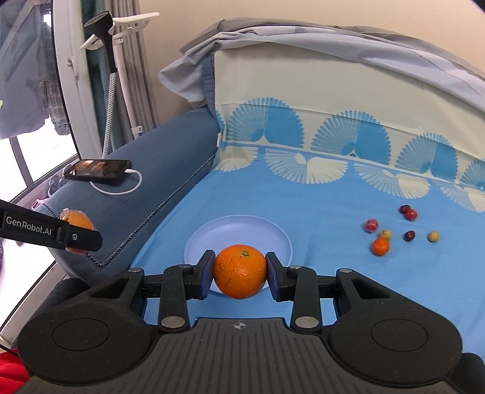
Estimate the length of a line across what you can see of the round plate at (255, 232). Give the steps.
Actual size ≈ 20.0 cm
Edges: (189, 239), (290, 240)
Size in pixels = sqrt((290 - 189)^2 + (240 - 239)^2) = 101 px
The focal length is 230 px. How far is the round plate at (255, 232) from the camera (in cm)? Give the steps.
Distance from the camera = focal length * actual size / size in pixels = 230 * 20.0 / 101 = 45.5 cm
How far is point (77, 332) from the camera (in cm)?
4.3
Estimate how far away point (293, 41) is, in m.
0.569
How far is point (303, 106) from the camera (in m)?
0.671
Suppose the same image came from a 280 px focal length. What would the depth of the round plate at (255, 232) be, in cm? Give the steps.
Distance from the camera = focal length * actual size / size in pixels = 280 * 20.0 / 101 = 55.4 cm
